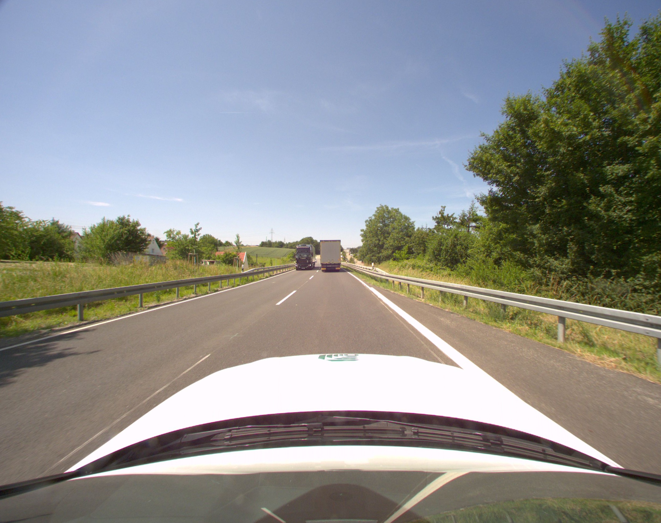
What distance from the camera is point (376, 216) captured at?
47528mm

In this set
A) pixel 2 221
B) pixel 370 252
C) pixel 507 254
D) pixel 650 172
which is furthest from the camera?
pixel 370 252

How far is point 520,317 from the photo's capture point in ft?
19.1

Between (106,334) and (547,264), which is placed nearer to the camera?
(106,334)

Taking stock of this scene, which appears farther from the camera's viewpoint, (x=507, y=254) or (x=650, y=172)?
(x=507, y=254)

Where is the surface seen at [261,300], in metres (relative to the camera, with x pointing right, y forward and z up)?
(-2.96, 9.90, -1.60)

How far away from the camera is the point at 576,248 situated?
8548mm

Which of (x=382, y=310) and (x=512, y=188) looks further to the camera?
(x=512, y=188)

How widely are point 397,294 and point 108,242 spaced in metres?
30.2

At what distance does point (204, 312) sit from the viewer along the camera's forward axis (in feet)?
26.1

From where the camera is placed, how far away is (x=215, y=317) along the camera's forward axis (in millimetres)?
7083

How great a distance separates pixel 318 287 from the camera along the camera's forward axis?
46.3ft

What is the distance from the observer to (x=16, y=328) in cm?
619

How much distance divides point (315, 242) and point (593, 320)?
2673 cm

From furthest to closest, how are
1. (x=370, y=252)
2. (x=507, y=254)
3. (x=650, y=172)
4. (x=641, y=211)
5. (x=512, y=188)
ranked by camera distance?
(x=370, y=252) → (x=507, y=254) → (x=512, y=188) → (x=641, y=211) → (x=650, y=172)

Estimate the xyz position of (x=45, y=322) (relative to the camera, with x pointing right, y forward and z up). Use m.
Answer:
(-7.90, 6.74, -1.68)

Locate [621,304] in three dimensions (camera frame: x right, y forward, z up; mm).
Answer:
(7808, 6733, -1185)

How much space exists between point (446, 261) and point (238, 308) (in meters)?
25.2

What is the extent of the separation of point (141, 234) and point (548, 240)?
3655cm

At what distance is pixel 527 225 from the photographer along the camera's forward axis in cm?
927

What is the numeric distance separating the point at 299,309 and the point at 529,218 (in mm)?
8717

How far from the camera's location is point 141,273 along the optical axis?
12.1 m

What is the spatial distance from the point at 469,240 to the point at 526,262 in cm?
1883
